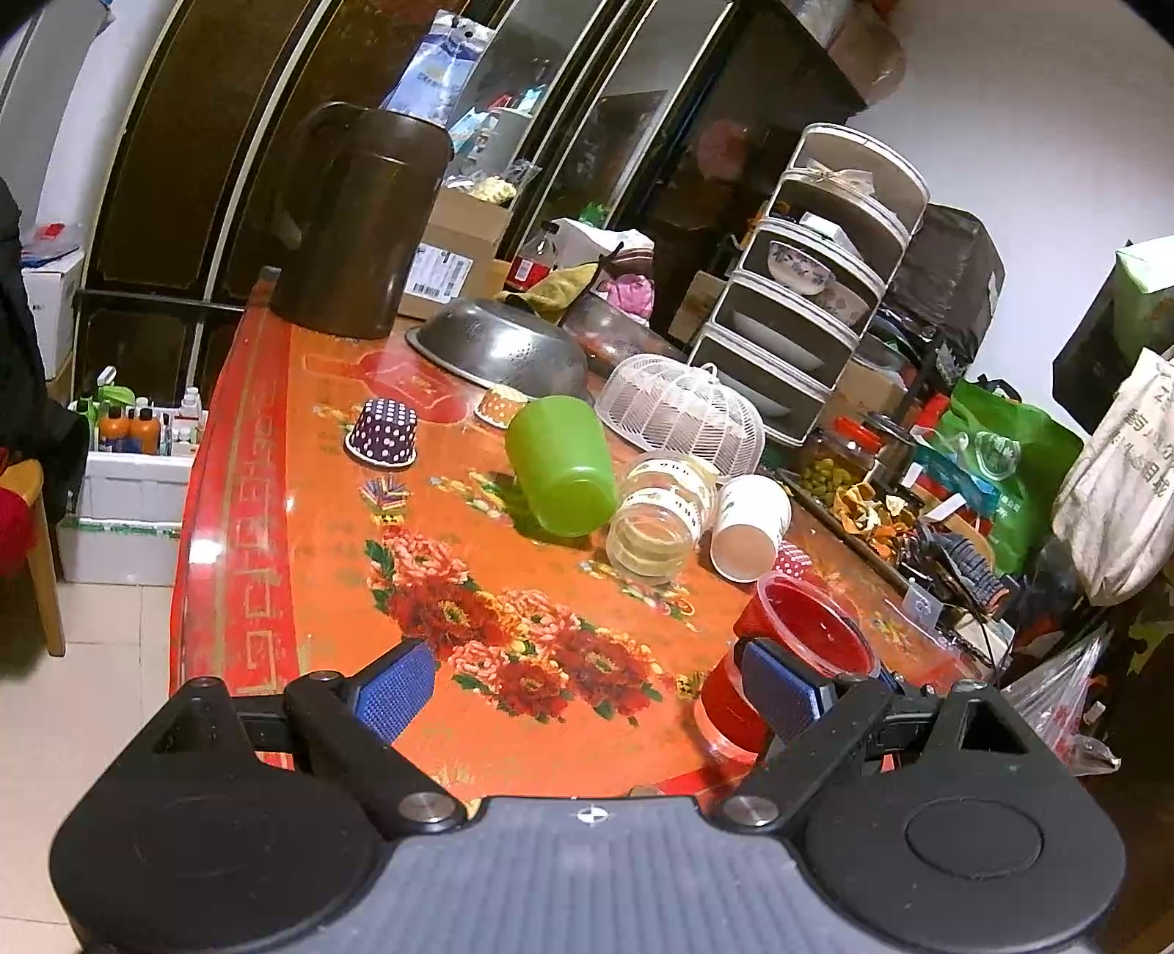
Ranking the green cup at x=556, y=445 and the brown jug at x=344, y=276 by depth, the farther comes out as the brown jug.
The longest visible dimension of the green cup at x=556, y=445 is 3.8 inches.
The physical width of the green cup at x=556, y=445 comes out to 2.4 inches.
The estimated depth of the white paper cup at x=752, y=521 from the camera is 15.5 inches.
